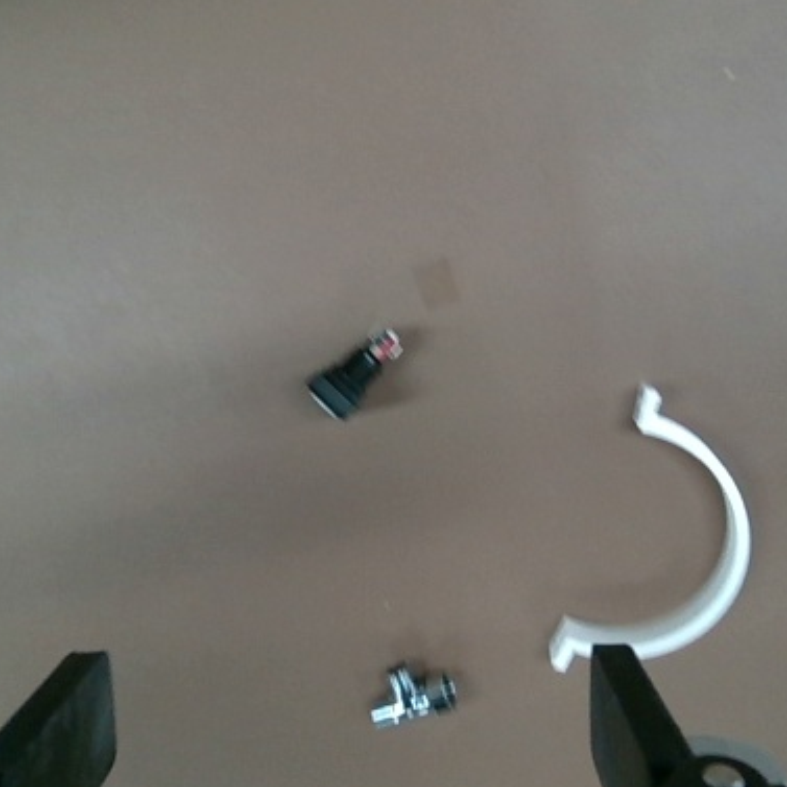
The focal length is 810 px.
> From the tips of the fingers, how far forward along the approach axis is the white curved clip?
13.8 inches.
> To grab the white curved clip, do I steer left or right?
Right.
